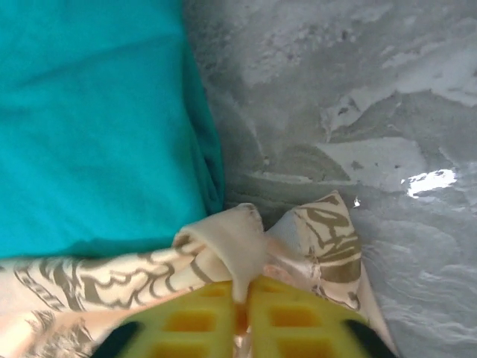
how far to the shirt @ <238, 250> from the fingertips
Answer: 1.7 centimeters.
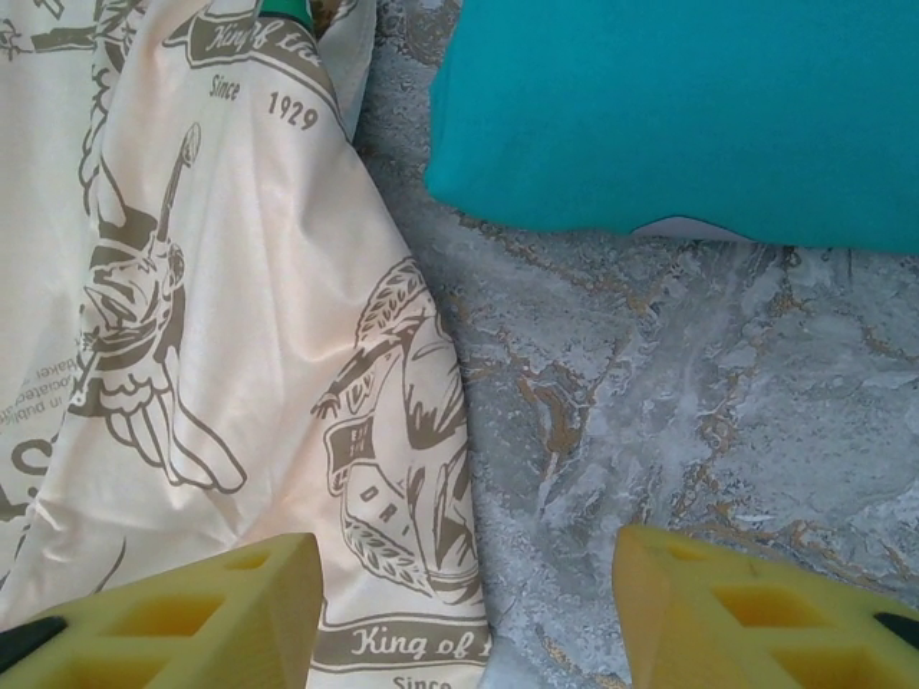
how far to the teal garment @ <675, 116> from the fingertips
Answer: 13.1 centimeters.
